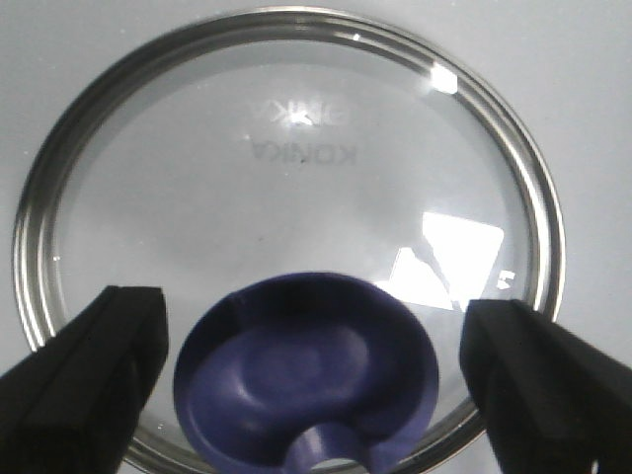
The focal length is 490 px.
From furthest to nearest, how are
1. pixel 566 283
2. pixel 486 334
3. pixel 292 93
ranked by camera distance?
pixel 566 283, pixel 292 93, pixel 486 334

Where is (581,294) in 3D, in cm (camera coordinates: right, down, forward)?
(9.3, 2.7, 17.2)

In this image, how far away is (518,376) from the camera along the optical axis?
0.085 metres

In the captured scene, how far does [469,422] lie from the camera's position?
175 millimetres

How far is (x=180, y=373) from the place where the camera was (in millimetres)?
107

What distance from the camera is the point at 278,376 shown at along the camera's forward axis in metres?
0.114

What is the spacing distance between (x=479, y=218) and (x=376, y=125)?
47 mm

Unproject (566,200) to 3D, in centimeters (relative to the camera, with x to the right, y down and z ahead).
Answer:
(8.2, -0.5, 16.2)

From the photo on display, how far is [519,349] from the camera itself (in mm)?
92

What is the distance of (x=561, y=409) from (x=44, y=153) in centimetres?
14.4

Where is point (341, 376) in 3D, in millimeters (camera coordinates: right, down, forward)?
(6, 38, 116)

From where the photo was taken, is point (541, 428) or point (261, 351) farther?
point (261, 351)

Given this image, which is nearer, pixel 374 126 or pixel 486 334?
pixel 486 334

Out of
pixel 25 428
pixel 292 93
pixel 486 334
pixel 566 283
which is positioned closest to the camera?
pixel 25 428

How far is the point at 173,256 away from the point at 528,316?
0.106 meters

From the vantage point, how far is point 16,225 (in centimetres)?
14.8

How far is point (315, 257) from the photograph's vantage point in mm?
162

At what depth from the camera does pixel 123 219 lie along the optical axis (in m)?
0.152

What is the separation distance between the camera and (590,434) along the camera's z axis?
0.073 m

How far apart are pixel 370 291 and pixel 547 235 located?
83 millimetres

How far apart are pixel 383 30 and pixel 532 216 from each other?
7.7 centimetres

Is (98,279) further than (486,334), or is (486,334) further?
(98,279)

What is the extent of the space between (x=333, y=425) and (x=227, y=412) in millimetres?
25
